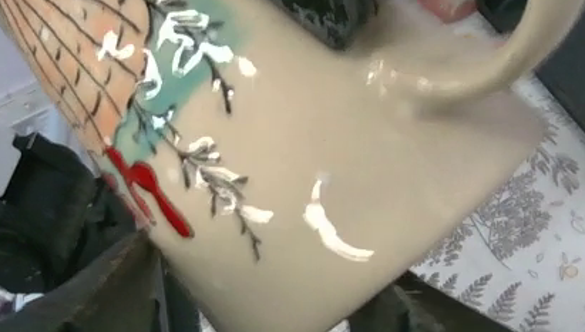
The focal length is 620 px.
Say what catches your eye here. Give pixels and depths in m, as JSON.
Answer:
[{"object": "mug", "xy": [269, 150], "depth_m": 0.112}]

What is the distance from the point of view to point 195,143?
11.7 centimetres

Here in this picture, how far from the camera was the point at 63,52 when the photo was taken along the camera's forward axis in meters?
0.128

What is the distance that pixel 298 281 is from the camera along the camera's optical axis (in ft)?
0.369

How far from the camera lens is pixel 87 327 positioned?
8.6 cm

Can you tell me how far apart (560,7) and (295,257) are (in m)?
0.058

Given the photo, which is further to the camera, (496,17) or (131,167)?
(496,17)

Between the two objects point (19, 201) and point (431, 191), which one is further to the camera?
point (19, 201)

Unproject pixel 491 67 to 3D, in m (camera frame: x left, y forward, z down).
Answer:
(-0.031, 0.099, -0.016)

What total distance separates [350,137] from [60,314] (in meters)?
0.056

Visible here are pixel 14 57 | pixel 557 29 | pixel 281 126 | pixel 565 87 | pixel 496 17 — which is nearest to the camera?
pixel 557 29

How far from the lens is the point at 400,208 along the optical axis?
0.109 meters

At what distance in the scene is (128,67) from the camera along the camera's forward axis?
121mm

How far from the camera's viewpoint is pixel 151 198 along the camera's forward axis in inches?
4.91

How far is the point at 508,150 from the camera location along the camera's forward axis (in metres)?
0.111

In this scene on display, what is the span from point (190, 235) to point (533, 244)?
33.4 cm

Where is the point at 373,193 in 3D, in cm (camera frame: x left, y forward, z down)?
(-1.4, 10.9, 0.5)
